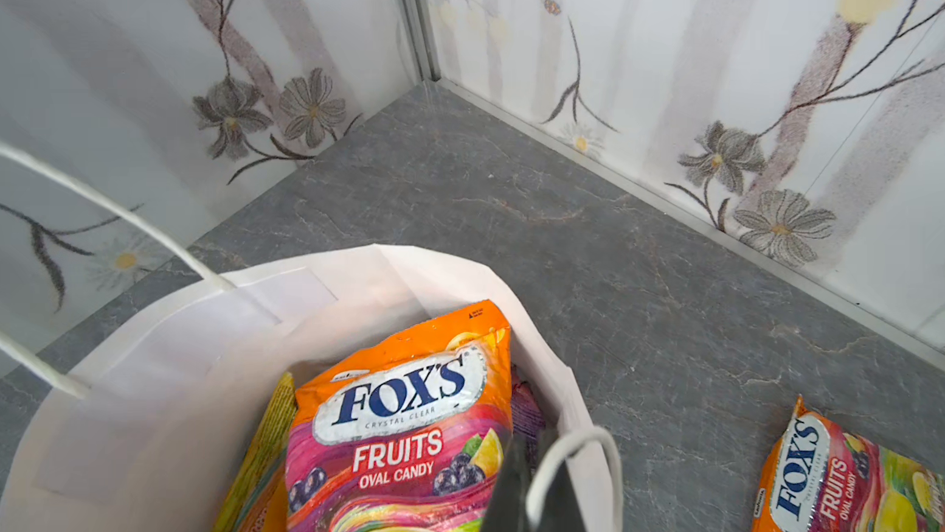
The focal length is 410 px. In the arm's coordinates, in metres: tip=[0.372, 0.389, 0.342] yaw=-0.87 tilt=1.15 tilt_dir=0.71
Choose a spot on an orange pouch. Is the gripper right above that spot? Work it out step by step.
Orange pouch: pixel (842, 497)
Spot straight below the gripper: (527, 461)
Error right in the image ≈ 0.252 m
Error up in the image ≈ 0.028 m (as if seen from straight overhead; perspective puts the point's pixel below the landing spot)
Image right, in the arm's axes = (cos(yaw), sin(yaw)) = (cos(-0.87), sin(-0.87)) = (0.645, -0.764)
Image up, in the arm's axes = (-sin(yaw), cos(yaw)) = (0.764, 0.645)
Move = error right × image right + error up × image up = 0.252 × (0.645, -0.764) + 0.028 × (0.764, 0.645) = (0.184, -0.174) m
New position = tip + move = (0.372, 0.389) + (0.184, -0.174) = (0.556, 0.215) m
Length of the move = √(0.184² + (-0.174)²) = 0.253 m
Lined up (within 0.02 m)? 0.253 ≥ 0.02, so no
